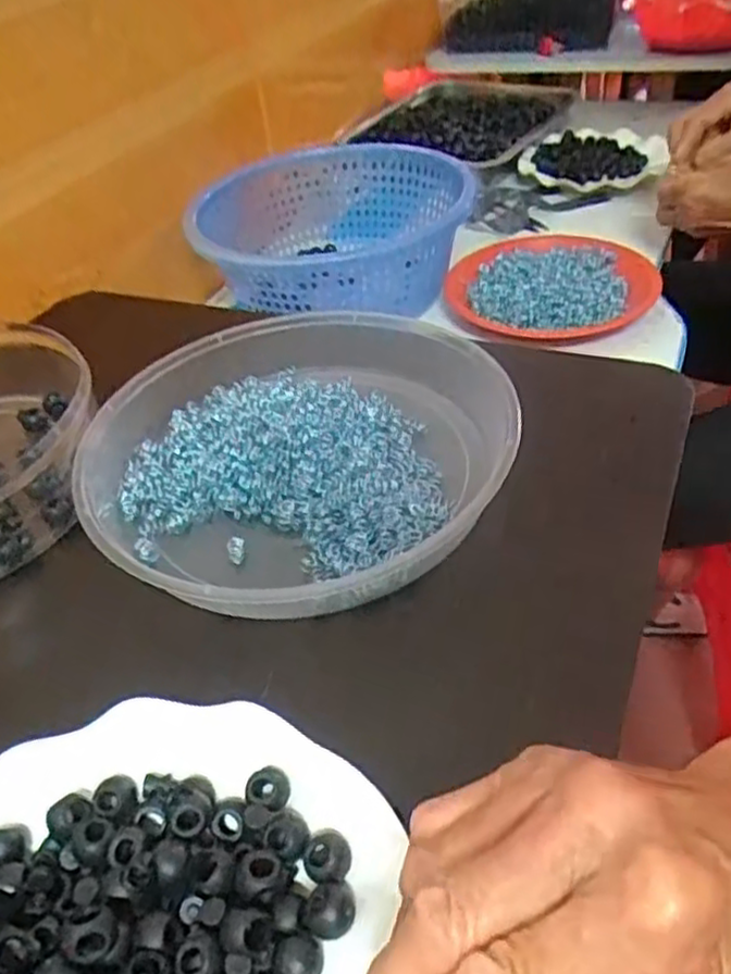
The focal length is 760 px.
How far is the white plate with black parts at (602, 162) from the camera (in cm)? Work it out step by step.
Edges: (517, 161), (668, 161)
Actual size ≈ 19.3 cm
Apparent size = 668 − 517 = 151 px
Depth = focal length × actual size ÷ apparent size = 760 × 19.3 ÷ 151 = 97.1 cm
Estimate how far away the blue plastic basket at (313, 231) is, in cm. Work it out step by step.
Edges: (184, 217), (466, 220)
Actual size ≈ 28.3 cm
Apparent size = √((466 − 184)² + (220 − 217)²) = 282 px
Depth = focal length × actual size ÷ apparent size = 760 × 28.3 ÷ 282 = 76.3 cm
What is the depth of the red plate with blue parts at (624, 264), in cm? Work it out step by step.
Edges: (444, 281), (661, 295)
Actual size ≈ 20.7 cm
Apparent size = √((661 − 444)² + (295 − 281)²) = 217 px
Depth = focal length × actual size ÷ apparent size = 760 × 20.7 ÷ 217 = 72.5 cm
